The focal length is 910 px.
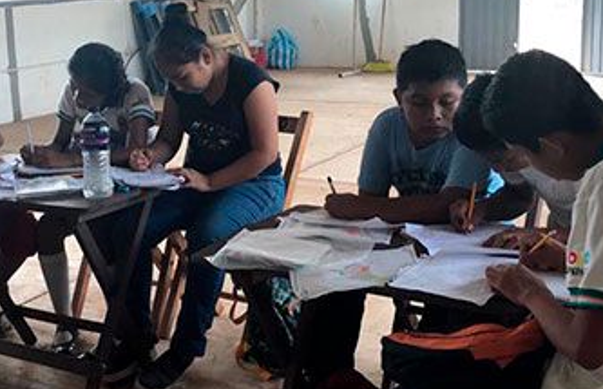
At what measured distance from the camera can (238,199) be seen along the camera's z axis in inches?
109

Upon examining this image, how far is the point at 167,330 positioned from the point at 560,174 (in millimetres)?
1942

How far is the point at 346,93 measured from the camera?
29.2ft

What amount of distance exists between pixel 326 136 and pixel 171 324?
12.2 feet

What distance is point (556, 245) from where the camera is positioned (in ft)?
5.93

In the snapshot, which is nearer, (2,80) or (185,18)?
(185,18)

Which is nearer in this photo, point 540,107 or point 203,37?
point 540,107

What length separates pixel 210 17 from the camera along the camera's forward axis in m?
10.00

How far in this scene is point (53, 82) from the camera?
27.5ft

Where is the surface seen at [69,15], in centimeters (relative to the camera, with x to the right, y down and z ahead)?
(-217, -168, 845)

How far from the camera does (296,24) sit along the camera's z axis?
11220mm

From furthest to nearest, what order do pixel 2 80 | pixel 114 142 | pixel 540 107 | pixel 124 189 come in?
pixel 2 80
pixel 114 142
pixel 124 189
pixel 540 107

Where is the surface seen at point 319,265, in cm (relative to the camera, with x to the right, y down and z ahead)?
(4, 15, 189)

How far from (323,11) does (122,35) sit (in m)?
2.86

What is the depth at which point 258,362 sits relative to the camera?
111 inches

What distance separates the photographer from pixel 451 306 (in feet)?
5.53

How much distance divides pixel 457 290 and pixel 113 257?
144 centimetres

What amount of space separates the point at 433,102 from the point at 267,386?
39.7 inches

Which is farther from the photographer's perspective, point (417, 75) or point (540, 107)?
point (417, 75)

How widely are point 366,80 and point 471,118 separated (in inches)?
316

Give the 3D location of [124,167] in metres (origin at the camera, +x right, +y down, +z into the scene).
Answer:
(-0.57, -0.09, 2.89)

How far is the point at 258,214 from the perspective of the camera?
2.80 m

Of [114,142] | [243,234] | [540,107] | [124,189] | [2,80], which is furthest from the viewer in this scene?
[2,80]
